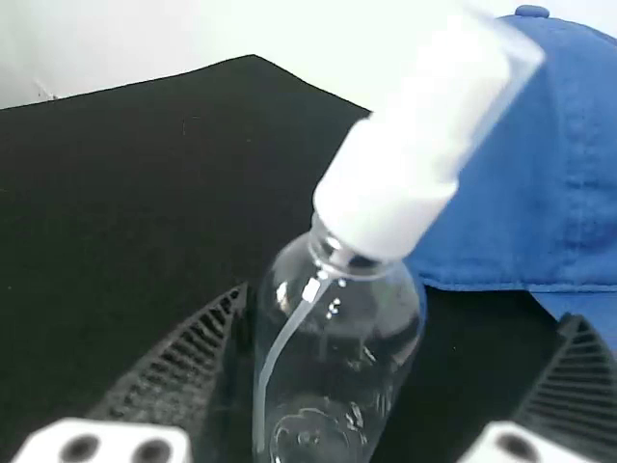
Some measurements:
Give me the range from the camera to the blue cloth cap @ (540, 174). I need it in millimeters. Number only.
194

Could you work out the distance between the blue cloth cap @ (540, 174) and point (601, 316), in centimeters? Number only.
7.2

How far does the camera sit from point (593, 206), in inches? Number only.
7.5

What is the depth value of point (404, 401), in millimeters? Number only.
175

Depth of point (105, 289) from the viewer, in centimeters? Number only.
20.8

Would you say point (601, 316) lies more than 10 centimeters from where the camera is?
Yes

